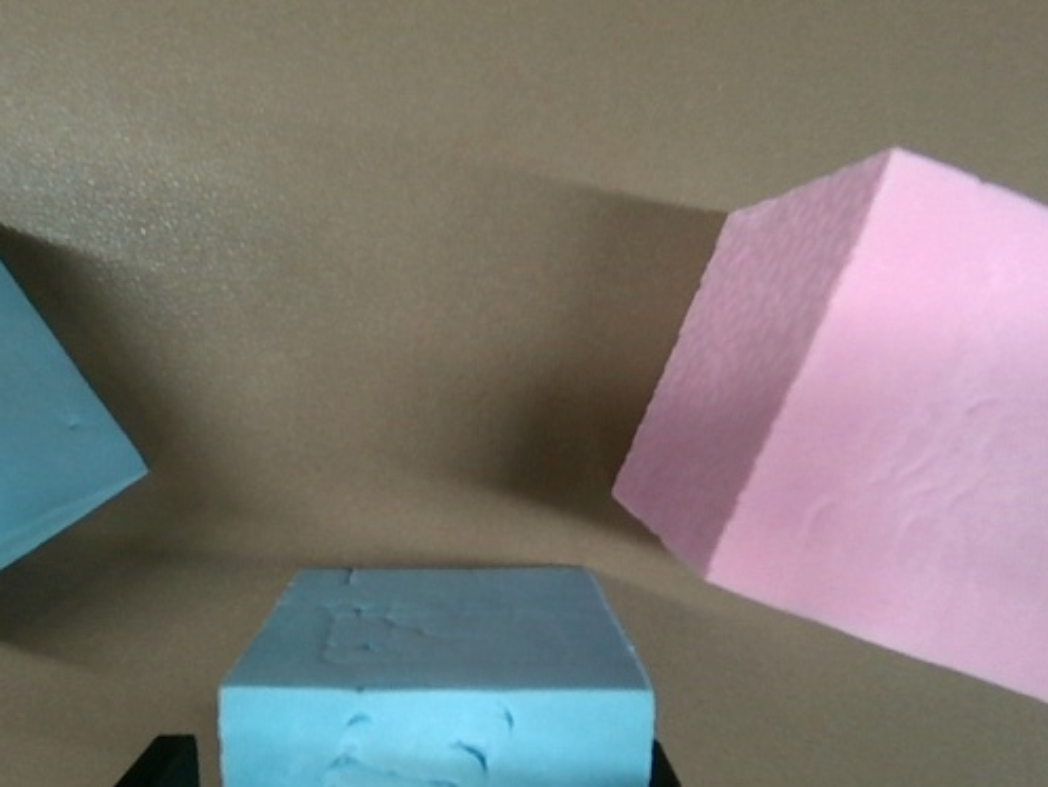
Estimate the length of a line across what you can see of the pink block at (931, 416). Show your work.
True size ~ 5.9 cm
Endpoints: (851, 634), (1013, 194)
Size in pixels = sqrt((1013 - 851)**2 + (634 - 194)**2) = 469 px
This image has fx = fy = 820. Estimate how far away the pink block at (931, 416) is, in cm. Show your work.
Distance from the camera = focal length * true size / size in pixels = 820 * 5.9 / 469 = 10.3 cm
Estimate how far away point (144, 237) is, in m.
0.160
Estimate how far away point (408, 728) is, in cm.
11.2
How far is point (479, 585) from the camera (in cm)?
16.0
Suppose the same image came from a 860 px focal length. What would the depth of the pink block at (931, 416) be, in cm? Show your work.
Distance from the camera = focal length * true size / size in pixels = 860 * 5.9 / 469 = 10.8 cm
